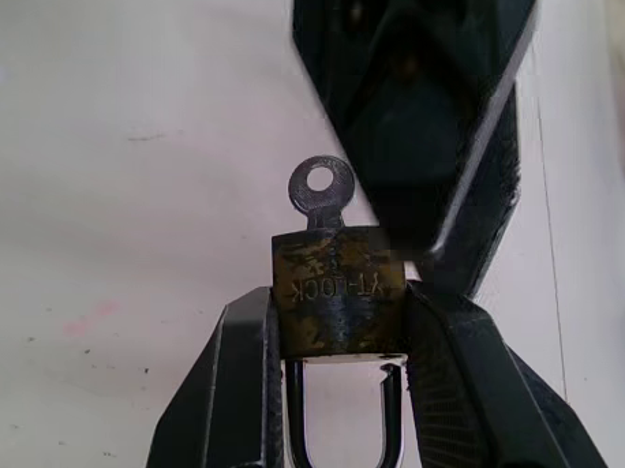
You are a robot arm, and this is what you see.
camera to pixel (329, 299) distance pls
Tell me briefly. Answer: Close to 9.2 centimeters.
Need depth of pixel (119, 373) from the camera. Tell me briefly. Answer: Maybe 15.0 centimeters.
From this vantage point, how far off is pixel (501, 378)? Tell me briefly. Answer: Approximately 6.7 centimeters.
Compute the norm of the vector from pixel (501, 378) to pixel (329, 210). Tell me briefly. Answer: Just about 4.4 centimeters.
I'd like the distance from the camera to pixel (347, 188). Tell me briefly. Answer: Approximately 10.2 centimeters.
Tell me if pixel (360, 348) is nearer to the camera than 6 centimeters. Answer: no
